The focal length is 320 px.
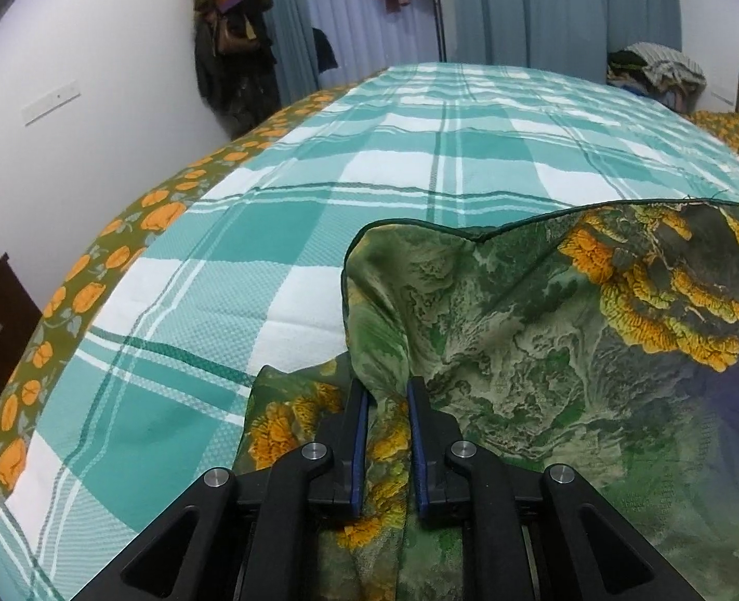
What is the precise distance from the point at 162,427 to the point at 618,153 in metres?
0.513

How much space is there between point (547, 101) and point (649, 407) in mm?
683

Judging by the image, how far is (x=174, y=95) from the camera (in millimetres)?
1359

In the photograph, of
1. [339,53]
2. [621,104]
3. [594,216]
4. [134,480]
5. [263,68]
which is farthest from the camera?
[339,53]

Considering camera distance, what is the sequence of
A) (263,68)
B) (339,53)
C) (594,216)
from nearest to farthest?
(594,216) → (263,68) → (339,53)

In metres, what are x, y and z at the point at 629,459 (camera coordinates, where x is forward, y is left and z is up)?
(0.080, -0.099, -0.061)

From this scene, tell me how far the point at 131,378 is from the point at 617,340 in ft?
0.828

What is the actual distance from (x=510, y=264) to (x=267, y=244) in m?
0.153

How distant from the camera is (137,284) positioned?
20.3cm

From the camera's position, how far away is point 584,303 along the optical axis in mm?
123

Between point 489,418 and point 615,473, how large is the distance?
0.058 m

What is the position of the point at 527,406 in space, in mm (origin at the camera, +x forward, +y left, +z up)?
(109, -62, -41)

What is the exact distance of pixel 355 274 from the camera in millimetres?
132

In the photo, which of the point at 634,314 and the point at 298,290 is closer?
the point at 634,314

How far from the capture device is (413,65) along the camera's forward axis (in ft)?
3.531

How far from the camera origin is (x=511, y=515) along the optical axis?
0.050m

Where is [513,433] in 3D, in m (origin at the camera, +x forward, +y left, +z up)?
(0.104, -0.054, -0.050)

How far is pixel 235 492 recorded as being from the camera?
0.062 meters

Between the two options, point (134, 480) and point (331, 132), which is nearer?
point (134, 480)

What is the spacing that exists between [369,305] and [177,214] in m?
0.265

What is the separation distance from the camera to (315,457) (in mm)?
72

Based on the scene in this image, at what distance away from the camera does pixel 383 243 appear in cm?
13.5

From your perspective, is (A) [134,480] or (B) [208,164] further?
(B) [208,164]
